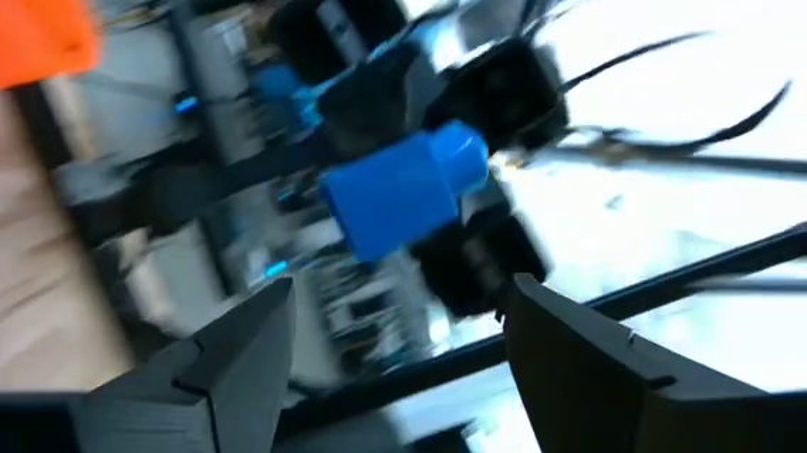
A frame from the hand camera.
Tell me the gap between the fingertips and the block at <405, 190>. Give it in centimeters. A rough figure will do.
Approximately 4 cm.
